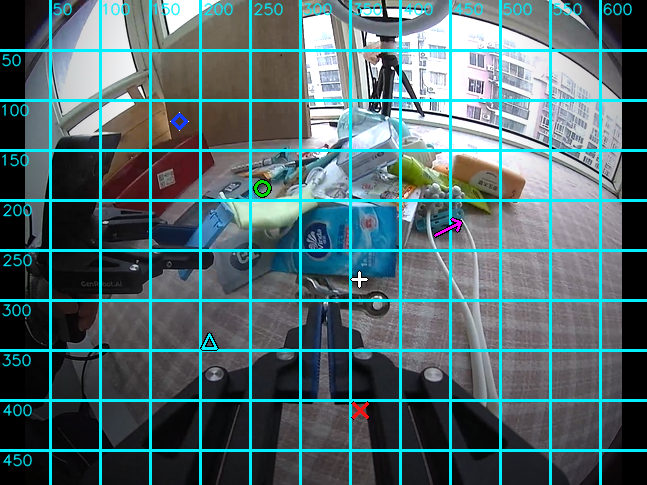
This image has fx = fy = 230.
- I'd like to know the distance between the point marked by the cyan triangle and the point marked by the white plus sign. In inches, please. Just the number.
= 6.0
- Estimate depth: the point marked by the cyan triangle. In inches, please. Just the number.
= 7.2
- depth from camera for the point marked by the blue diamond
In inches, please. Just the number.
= 21.7
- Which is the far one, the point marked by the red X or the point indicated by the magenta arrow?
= point indicated by the magenta arrow
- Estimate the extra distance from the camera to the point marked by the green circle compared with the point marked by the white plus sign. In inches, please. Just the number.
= 5.2
